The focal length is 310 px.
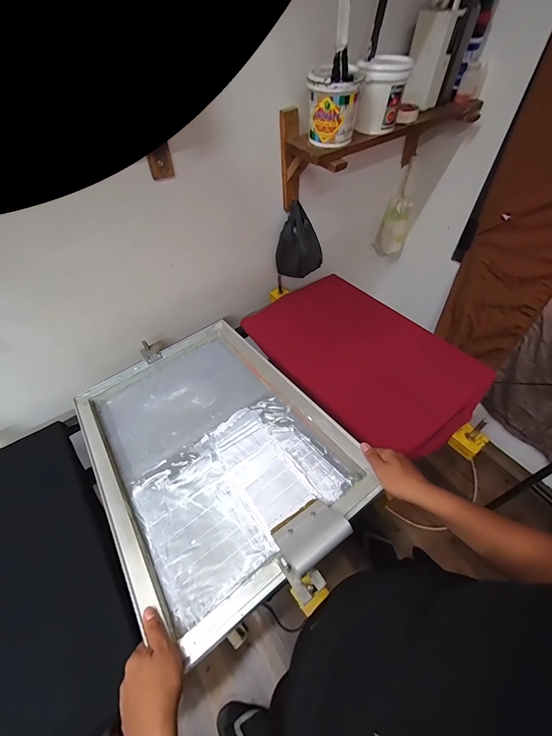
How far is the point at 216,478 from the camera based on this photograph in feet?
2.075

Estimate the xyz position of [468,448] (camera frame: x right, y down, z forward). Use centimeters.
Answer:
(44.1, 18.4, 70.7)

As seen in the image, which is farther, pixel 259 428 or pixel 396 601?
pixel 259 428

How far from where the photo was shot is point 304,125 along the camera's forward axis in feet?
2.682

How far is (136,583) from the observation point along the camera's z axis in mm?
504

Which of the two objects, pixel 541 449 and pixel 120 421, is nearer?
pixel 120 421

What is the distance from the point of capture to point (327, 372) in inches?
40.22

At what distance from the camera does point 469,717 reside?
299mm

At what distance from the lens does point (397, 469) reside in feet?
1.768

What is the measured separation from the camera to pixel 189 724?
102.3 cm

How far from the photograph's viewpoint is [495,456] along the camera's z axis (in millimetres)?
1511

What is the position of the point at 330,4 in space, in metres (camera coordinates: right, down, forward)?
(0.105, -0.706, 0.600)

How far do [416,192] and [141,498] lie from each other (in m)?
1.358

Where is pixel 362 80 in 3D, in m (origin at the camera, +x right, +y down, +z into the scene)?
(0.187, -0.619, 0.664)

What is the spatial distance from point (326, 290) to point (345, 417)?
42.6cm

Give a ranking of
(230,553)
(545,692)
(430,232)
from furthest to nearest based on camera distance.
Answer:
(430,232)
(230,553)
(545,692)

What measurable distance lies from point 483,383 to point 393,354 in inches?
9.00

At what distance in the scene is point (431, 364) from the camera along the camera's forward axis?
2.677 ft

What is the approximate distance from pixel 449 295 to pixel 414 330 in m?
0.557

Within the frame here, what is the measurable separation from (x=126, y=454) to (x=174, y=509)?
19.2 cm

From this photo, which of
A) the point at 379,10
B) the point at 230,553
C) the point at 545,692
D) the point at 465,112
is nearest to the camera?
the point at 545,692

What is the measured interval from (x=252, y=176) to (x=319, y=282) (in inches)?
14.88

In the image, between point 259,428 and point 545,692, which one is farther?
point 259,428
